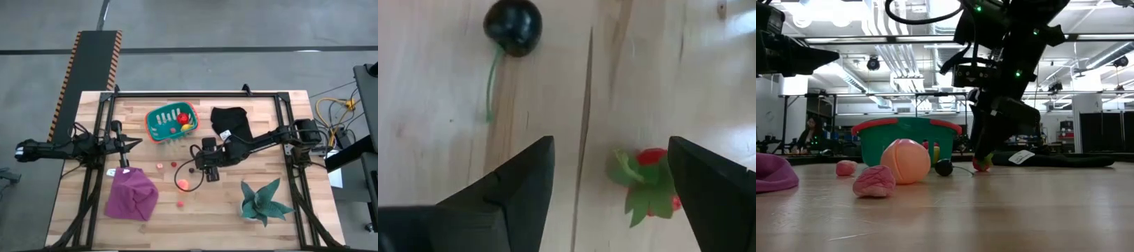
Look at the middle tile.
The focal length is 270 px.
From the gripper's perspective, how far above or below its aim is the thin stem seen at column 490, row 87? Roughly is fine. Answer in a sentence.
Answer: The vertical component of the thin stem seen at column 490, row 87's offset from the gripper axis, in the wrist image, is 18 mm up.
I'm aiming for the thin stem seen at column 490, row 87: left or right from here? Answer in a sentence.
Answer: In this image, the thin stem seen at column 490, row 87 sits on the gripper's left.
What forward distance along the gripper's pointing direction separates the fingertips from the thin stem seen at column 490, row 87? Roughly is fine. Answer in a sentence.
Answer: Along the gripper's pointing direction, the thin stem seen at column 490, row 87 lies ahead of the fingertips by 23 mm.
